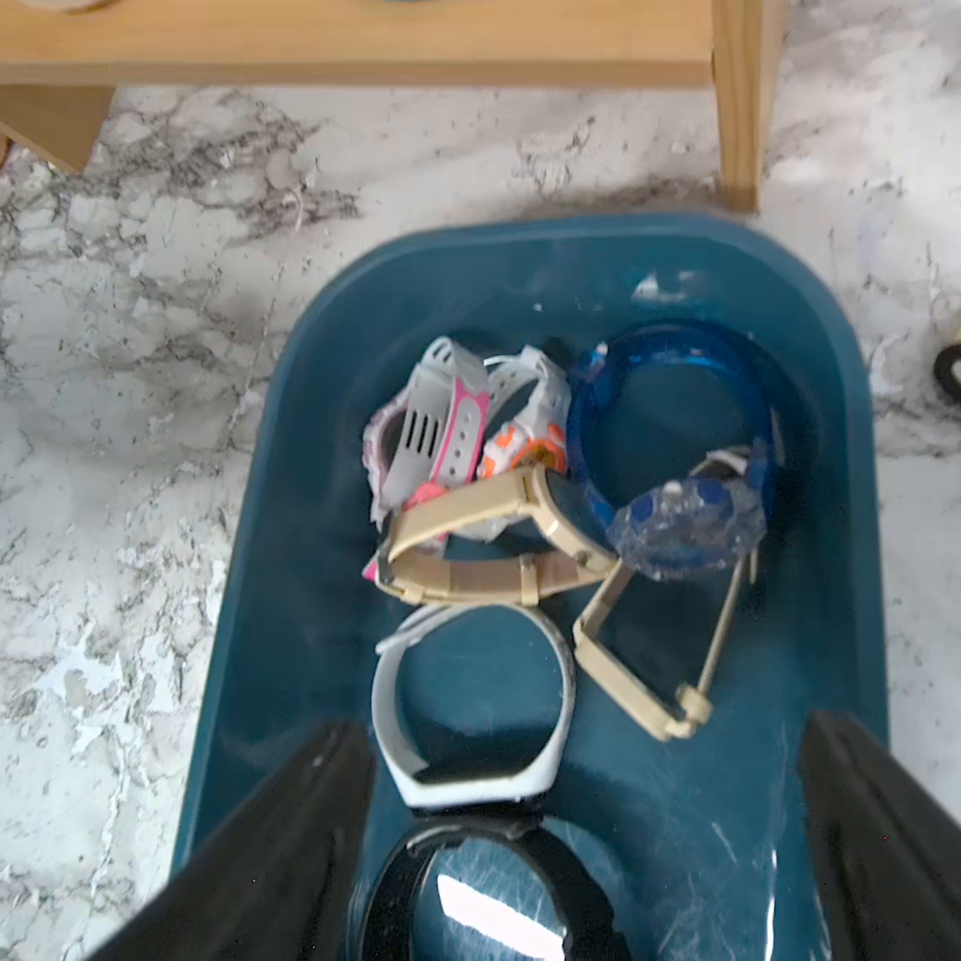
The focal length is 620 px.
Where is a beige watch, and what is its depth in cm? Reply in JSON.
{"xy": [514, 496], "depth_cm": 18.5}
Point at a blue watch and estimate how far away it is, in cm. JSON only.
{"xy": [686, 527], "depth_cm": 16.2}
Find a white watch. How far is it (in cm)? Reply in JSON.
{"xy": [520, 785], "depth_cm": 18.6}
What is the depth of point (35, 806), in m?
0.247
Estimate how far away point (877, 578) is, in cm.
13.1
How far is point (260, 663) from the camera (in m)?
0.173
